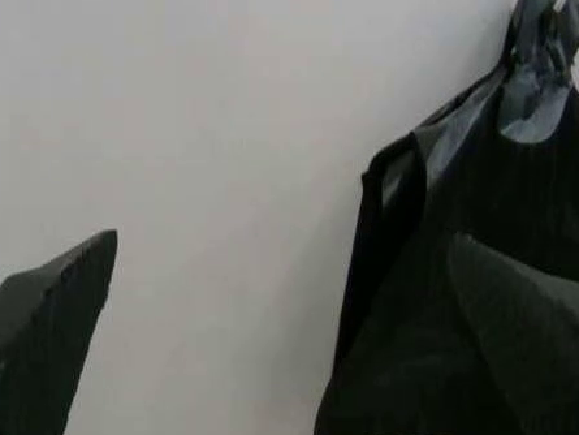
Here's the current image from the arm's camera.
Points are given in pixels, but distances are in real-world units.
The Euclidean distance from the spot at (203, 18) to the spot at (440, 30) measures 25 centimetres.
Weighing the spot at (539, 7) against the spot at (465, 390) for camera distance, the nearer is the spot at (539, 7).
Going straight from the spot at (465, 390) to the spot at (290, 154) covers 31 centimetres.
As the crow flies, the spot at (65, 17) to the spot at (184, 238) is 21 centimetres.
From the viewpoint of this photo, the spot at (290, 154) is 48 centimetres away.
In this image, the depth of the spot at (65, 17) is roughly 41 centimetres.
From where the picture was taken, the spot at (184, 238) is about 48 centimetres away.
